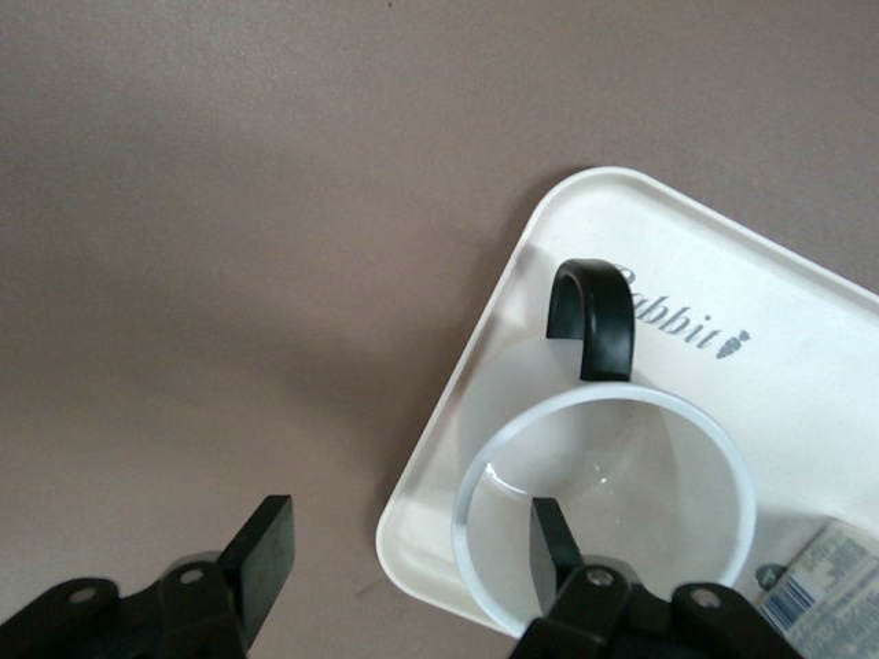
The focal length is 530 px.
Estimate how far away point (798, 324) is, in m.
0.24
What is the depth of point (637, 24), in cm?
21.2
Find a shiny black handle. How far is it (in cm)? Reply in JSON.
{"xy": [591, 298], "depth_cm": 16.3}
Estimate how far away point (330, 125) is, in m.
0.22
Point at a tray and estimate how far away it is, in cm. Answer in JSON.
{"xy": [751, 332], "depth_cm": 24.0}
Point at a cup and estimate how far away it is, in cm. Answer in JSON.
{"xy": [648, 479], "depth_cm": 22.8}
